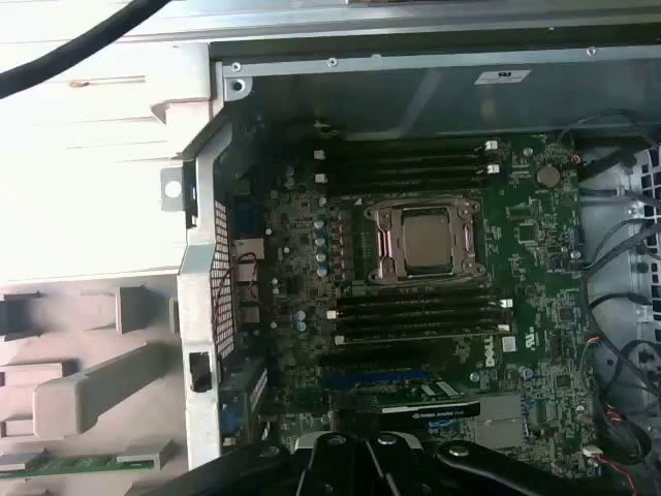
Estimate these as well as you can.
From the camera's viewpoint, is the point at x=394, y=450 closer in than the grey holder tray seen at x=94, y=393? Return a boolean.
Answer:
True
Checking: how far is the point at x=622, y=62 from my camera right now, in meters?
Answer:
I'd estimate 0.237 m.
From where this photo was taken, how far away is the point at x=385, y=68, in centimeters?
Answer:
Somewhere near 21.4 cm.
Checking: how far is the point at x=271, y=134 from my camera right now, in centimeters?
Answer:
It's 32.6 cm away.
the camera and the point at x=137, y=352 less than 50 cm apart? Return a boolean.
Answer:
True
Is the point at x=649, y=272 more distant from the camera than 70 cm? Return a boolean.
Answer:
False
